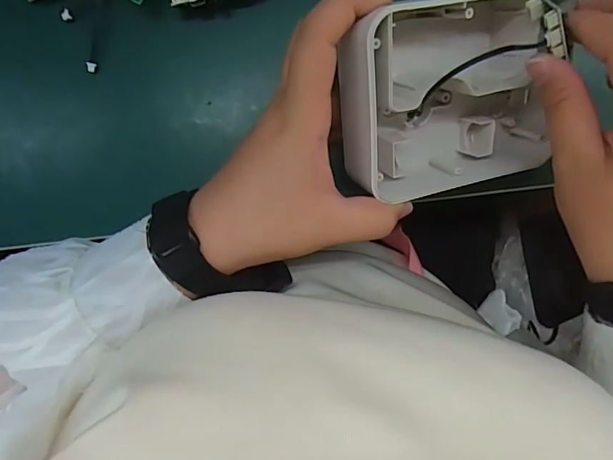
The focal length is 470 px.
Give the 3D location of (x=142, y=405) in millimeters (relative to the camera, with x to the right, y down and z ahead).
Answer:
(-64, 68, 177)

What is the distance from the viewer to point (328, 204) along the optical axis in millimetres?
246

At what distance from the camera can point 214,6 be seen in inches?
12.82

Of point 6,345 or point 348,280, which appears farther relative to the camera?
point 348,280

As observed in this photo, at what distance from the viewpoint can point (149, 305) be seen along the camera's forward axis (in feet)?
0.84

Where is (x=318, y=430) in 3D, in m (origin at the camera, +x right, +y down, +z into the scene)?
(0.005, 0.078, 0.177)

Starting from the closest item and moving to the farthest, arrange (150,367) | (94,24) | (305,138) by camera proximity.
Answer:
(150,367) < (305,138) < (94,24)

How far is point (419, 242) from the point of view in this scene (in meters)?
0.53

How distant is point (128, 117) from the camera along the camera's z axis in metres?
0.33

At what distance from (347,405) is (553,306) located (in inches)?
6.96

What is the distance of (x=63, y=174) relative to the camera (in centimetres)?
33.7

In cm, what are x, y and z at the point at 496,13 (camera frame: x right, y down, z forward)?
(11.0, -12.4, 28.3)

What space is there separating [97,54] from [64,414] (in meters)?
0.23

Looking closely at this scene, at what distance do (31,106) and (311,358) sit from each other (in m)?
0.27

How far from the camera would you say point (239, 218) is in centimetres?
23.8

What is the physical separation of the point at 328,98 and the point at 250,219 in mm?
71

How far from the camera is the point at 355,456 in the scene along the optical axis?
17.1cm

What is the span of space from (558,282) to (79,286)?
0.28 metres

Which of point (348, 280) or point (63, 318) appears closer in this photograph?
point (63, 318)

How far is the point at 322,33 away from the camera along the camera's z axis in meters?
0.23

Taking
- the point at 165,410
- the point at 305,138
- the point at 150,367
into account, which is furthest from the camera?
the point at 305,138

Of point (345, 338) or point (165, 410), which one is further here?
point (345, 338)

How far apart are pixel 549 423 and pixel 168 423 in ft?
0.52
